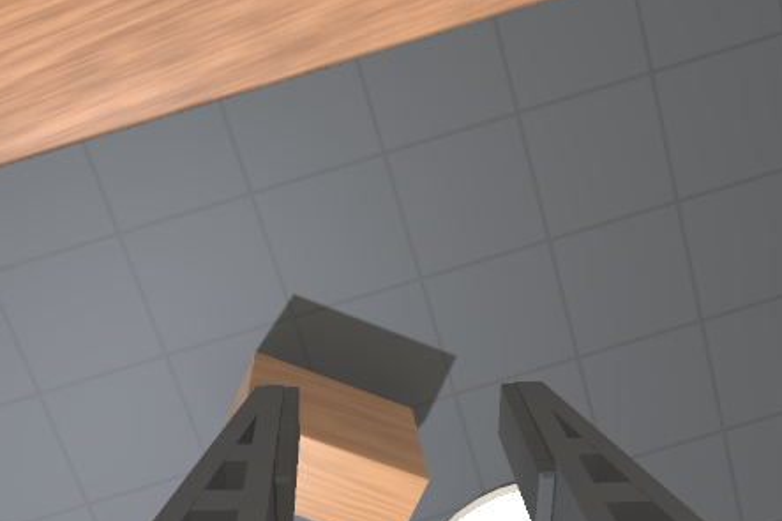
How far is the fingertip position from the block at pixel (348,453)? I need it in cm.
10.3 centimeters in a straight line.

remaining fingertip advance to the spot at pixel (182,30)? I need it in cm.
Around 12.3 centimeters to go.

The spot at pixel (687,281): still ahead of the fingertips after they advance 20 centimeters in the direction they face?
No.

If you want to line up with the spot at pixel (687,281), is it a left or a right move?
Right, I think.

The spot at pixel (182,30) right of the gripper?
No.

